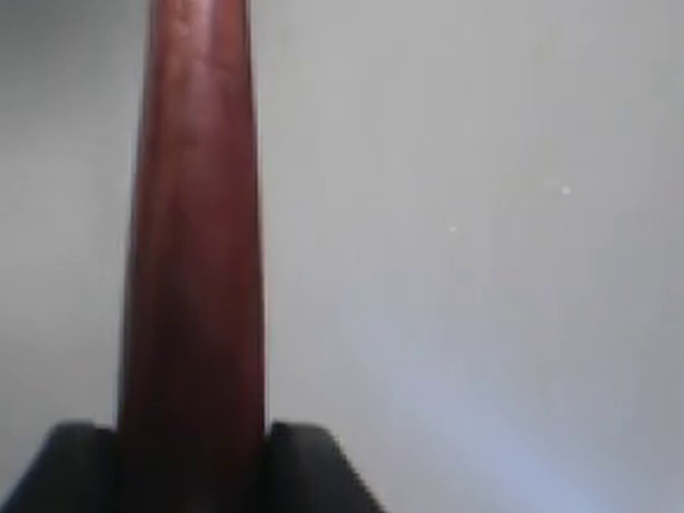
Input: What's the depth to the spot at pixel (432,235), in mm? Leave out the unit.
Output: 357
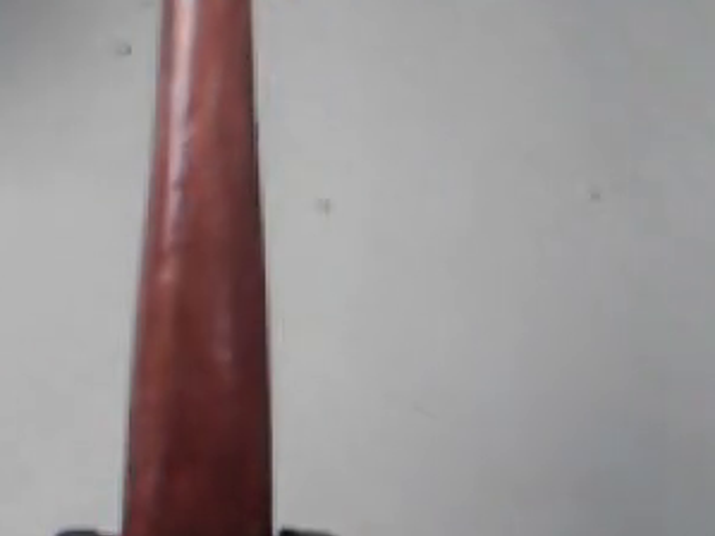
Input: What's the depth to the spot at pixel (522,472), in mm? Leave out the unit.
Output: 300
